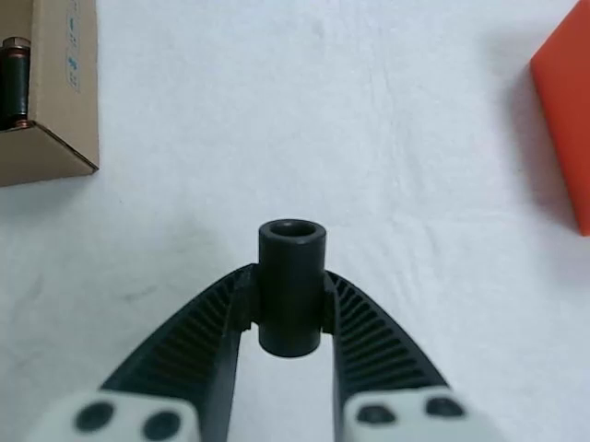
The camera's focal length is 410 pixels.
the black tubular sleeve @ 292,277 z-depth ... 12.4 centimetres
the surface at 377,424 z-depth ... 7.3 centimetres
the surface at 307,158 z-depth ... 21.3 centimetres
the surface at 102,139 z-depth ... 21.8 centimetres
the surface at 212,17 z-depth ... 23.5 centimetres
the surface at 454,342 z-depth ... 18.9 centimetres
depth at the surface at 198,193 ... 21.0 centimetres
